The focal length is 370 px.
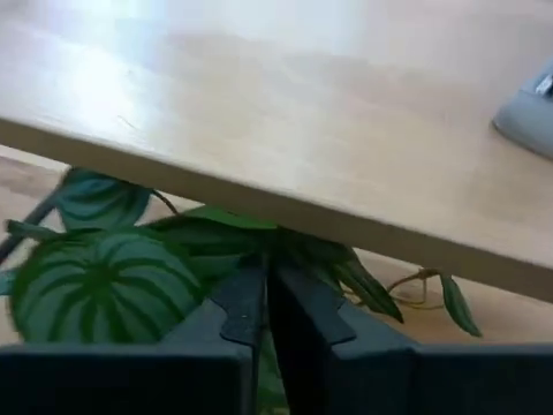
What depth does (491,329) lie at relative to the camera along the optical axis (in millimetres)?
238

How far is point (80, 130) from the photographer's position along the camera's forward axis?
99 millimetres

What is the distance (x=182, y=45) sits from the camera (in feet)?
0.450

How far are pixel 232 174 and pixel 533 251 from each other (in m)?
0.073

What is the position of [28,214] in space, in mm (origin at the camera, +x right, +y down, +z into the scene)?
(-181, 5, 254)

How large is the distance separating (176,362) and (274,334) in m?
0.063

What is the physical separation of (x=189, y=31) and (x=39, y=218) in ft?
0.591

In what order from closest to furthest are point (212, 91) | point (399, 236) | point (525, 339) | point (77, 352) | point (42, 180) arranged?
point (77, 352) → point (399, 236) → point (212, 91) → point (525, 339) → point (42, 180)

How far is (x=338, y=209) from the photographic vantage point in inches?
3.69

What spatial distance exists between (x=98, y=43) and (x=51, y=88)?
0.032m

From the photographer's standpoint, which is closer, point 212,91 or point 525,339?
point 212,91

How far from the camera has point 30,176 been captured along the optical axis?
0.282 m

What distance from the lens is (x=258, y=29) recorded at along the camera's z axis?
0.151 metres

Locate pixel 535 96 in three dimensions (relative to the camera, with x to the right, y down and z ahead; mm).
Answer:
(79, -34, 123)

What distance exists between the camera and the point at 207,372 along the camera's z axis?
3.3cm

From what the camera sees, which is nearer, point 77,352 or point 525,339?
point 77,352

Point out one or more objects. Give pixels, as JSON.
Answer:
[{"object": "leaves", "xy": [119, 276]}]

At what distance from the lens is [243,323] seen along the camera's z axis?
6.4cm
